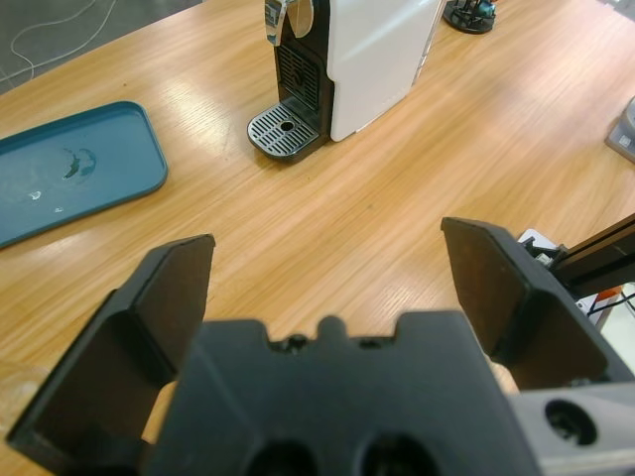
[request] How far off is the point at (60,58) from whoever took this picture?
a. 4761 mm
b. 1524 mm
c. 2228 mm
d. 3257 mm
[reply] b. 1524 mm
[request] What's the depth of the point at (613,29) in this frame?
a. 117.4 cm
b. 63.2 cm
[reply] b. 63.2 cm
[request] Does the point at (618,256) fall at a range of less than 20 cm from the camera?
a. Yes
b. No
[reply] b. No
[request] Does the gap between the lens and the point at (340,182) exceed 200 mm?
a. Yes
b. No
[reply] a. Yes
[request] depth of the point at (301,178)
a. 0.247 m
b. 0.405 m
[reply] b. 0.405 m
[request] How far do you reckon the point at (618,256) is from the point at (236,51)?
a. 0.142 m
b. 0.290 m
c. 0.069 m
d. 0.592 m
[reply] d. 0.592 m
